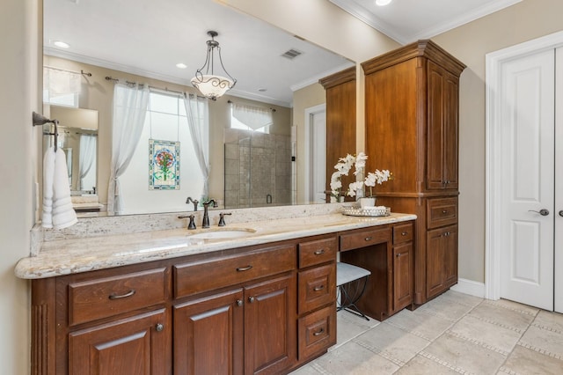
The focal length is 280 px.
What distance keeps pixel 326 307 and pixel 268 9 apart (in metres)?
2.29

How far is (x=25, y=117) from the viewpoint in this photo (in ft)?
3.67

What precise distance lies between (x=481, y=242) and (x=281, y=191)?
2.27 metres

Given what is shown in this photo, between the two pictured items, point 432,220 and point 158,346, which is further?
point 432,220

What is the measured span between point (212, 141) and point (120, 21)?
2.87 ft

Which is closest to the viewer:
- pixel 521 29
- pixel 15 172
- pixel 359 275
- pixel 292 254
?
pixel 15 172

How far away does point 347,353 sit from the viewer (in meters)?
2.02

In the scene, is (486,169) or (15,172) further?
(486,169)

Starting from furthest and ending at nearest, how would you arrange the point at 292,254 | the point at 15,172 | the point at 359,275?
1. the point at 359,275
2. the point at 292,254
3. the point at 15,172

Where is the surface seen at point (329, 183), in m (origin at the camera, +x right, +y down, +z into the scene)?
(0.48, -0.04, 2.81)

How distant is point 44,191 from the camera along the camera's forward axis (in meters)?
1.17

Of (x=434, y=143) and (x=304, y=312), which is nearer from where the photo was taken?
(x=304, y=312)

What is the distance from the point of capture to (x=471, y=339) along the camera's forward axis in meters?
2.18

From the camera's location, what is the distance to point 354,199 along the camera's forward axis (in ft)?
9.84

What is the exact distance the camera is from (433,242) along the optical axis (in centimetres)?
278

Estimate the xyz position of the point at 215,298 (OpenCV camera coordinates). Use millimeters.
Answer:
(-320, 544, 1382)

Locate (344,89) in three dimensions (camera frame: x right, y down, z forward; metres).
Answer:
(0.66, -1.02, 2.95)

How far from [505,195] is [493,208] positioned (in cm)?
17

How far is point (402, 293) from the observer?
2523mm

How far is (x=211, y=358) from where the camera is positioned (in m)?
1.37

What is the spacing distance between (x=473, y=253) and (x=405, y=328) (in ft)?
4.39

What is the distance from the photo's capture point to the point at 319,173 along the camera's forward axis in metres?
2.74

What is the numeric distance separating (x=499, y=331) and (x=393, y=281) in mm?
890
